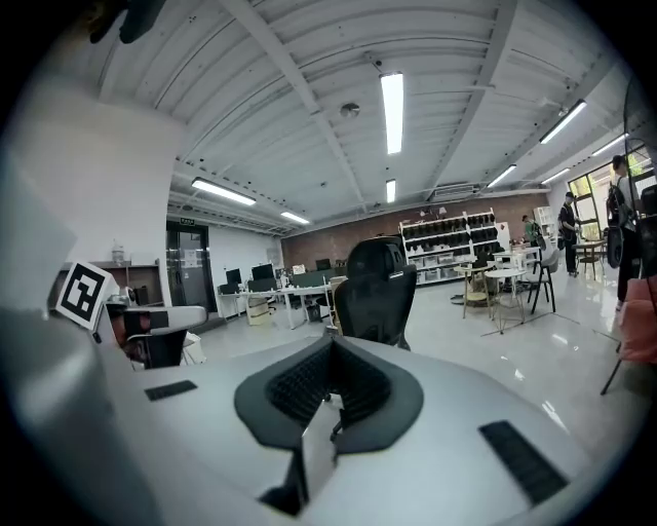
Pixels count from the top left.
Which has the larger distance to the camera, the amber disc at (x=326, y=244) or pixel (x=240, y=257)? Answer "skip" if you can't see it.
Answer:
skip
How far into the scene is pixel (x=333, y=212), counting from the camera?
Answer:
5.00 metres.
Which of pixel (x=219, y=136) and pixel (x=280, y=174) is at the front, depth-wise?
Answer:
Pixel (x=219, y=136).
